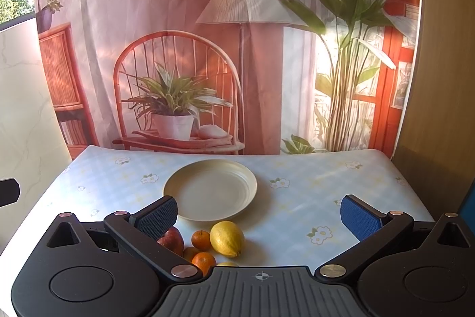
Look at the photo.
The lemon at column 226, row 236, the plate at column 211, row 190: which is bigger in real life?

plate

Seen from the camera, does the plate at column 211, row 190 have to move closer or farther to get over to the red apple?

closer

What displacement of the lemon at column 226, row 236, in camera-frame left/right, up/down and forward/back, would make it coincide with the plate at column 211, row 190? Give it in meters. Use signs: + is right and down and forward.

-0.051, -0.039, +0.160

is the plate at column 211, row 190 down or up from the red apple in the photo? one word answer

up

